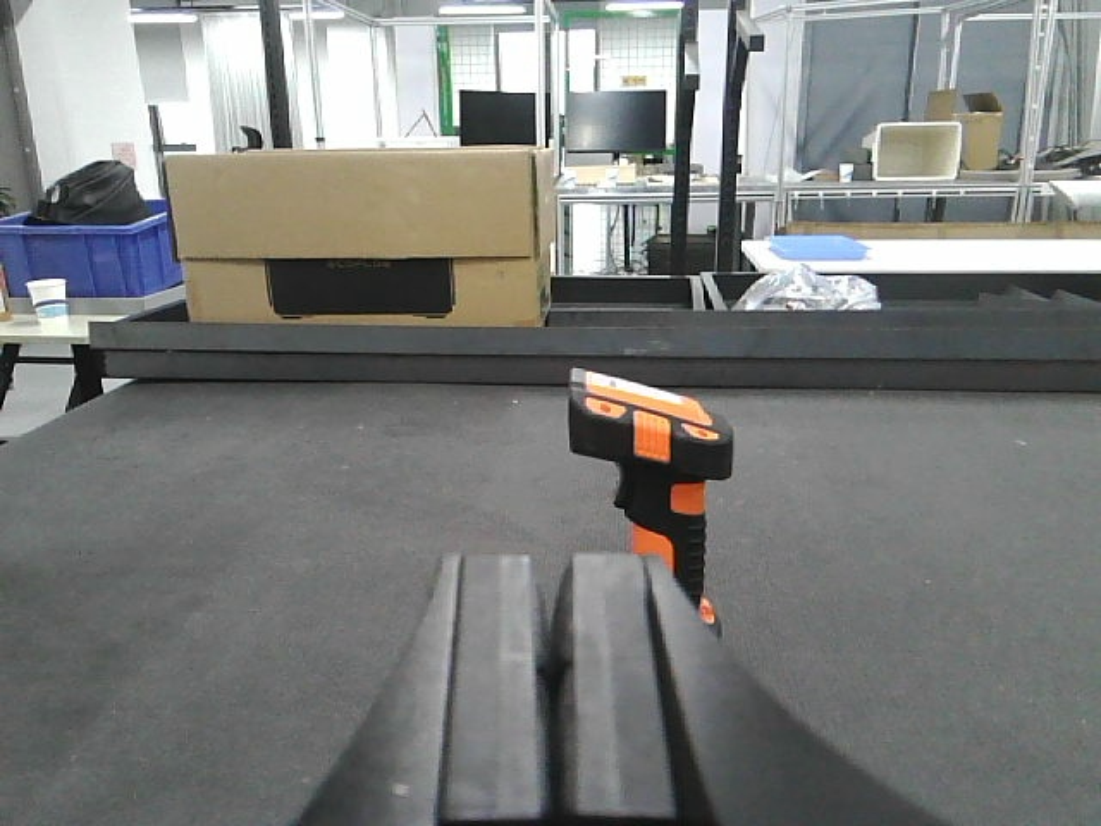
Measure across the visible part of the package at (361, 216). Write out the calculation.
True size ≈ 22.7 cm
Edges: (361, 150), (361, 322)
Size in the image = 322 - 150 = 172 px
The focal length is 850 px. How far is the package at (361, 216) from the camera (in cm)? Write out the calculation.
Distance = focal length × true size / size in the image = 850 × 22.7 / 172 = 112.2 cm
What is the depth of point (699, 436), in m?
0.479
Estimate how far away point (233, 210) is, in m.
1.107
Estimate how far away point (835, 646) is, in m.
0.554
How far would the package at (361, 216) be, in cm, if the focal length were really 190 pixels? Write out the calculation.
Distance = focal length × true size / size in the image = 190 × 22.7 / 172 = 25.1 cm
